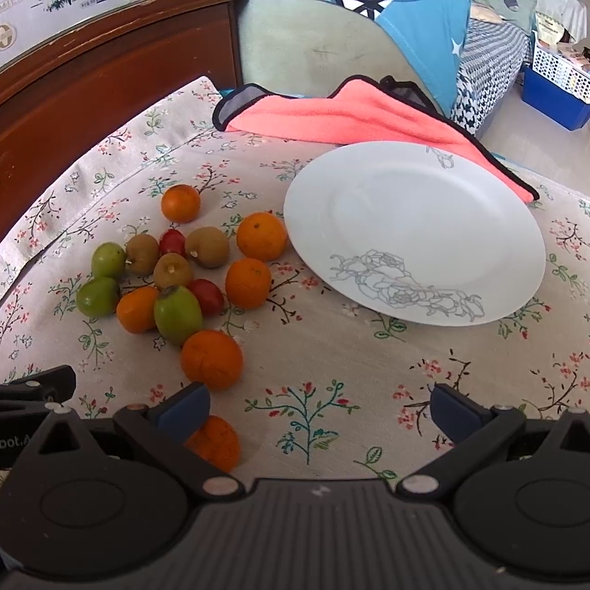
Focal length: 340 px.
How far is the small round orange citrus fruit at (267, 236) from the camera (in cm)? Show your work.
Physical span ~ 3.3 cm
Edge pixels: (236, 236), (287, 236)
Span in pixels = 287 - 236 = 51 px
Distance = focal length * physical span / span in pixels = 340 * 3.3 / 51 = 22.0 cm
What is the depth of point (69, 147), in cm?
25.8
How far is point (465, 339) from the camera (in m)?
0.195
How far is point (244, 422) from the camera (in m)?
0.170
